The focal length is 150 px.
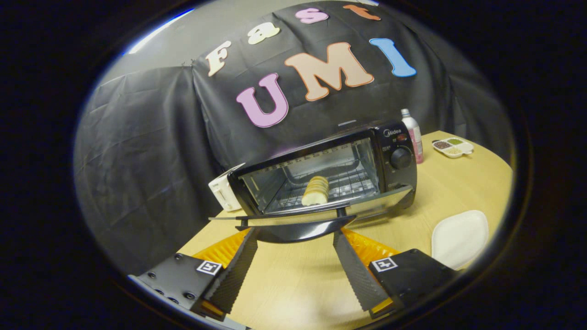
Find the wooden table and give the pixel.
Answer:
(458, 183)

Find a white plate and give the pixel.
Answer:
(460,237)

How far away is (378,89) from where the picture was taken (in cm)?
50.2

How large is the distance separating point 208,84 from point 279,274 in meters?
1.227

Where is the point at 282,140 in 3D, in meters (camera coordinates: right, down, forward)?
(-0.078, -0.186, 0.772)

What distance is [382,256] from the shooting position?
7.5cm

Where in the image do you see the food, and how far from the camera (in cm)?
[315, 191], 28.3 cm

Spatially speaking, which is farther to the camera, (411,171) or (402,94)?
(402,94)

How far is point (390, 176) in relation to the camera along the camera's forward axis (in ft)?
0.689

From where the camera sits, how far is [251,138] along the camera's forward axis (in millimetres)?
824

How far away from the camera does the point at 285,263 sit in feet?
0.815

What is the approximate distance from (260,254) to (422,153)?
1.878ft

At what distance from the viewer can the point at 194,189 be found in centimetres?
73.8

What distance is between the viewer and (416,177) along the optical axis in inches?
7.81

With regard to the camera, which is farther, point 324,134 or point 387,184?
point 324,134

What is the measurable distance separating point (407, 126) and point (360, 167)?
0.213 metres

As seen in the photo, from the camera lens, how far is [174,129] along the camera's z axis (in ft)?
2.197

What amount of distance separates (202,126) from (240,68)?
51.1 centimetres

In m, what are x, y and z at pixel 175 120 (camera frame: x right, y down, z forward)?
(-0.791, -0.378, 0.677)

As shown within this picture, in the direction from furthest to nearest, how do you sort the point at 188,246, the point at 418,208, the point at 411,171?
1. the point at 188,246
2. the point at 418,208
3. the point at 411,171
